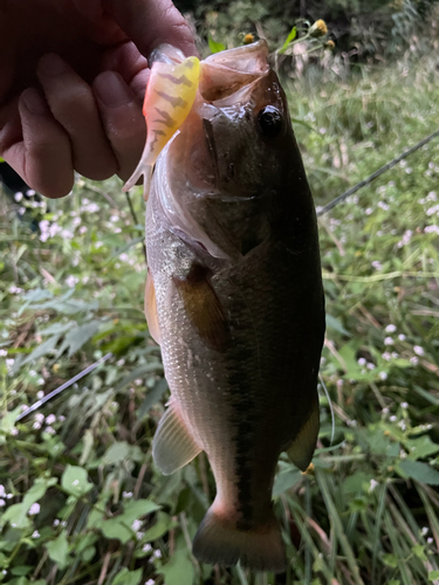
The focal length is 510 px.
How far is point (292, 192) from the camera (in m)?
0.25
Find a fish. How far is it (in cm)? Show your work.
Pixel: (232, 293)
Endpoints: (223, 54), (251, 569)
Span in pixels = √((251 − 223)² + (569 − 54)²) = 516 px
Actual span ≈ 26.2 cm
Depth = focal length × actual span ÷ span in pixels = 510 × 26.2 ÷ 516 = 25.9 cm
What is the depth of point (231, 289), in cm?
25.5
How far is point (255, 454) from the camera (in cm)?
29.0
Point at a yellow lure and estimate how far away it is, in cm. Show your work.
Pixel: (165, 111)
Endpoints: (128, 190), (185, 59)
Span in pixels = √((185 − 128)² + (190 − 59)²) = 143 px
Actual span ≈ 6.1 cm
Depth = focal length × actual span ÷ span in pixels = 510 × 6.1 ÷ 143 = 21.8 cm
